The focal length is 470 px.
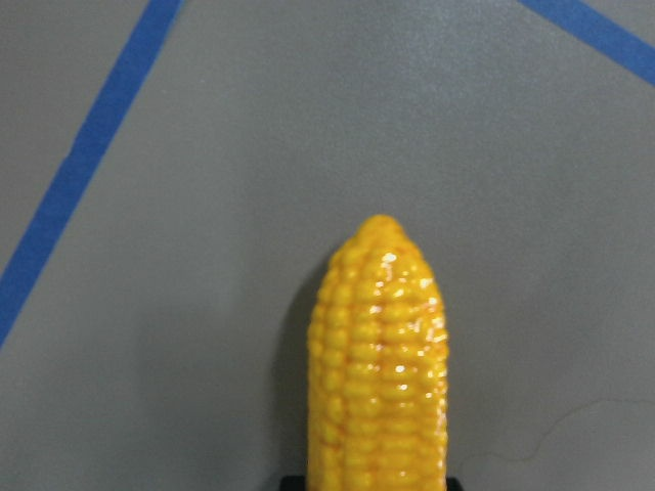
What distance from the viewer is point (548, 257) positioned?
0.155 metres

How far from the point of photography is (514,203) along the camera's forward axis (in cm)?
15.3

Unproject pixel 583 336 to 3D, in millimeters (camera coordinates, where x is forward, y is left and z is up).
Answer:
(158, -86, -31)

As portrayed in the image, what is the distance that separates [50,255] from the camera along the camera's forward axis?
0.148 metres

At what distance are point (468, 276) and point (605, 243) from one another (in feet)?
0.154

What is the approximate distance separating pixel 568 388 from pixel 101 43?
18.6 centimetres

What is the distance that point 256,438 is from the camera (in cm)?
15.6

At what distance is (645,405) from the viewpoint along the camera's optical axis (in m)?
0.161

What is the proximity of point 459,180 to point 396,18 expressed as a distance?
0.176ft

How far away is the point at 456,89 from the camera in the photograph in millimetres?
149

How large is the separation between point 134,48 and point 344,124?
6.8cm

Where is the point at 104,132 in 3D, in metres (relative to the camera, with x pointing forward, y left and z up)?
(0.145, 0.069, 0.034)

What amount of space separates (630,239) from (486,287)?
0.166ft

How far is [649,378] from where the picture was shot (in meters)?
0.160

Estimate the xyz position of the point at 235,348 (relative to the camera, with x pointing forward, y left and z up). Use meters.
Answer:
(0.153, 0.030, -0.034)

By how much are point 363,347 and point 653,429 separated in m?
0.118

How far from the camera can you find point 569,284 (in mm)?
156

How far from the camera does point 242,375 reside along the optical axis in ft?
0.505
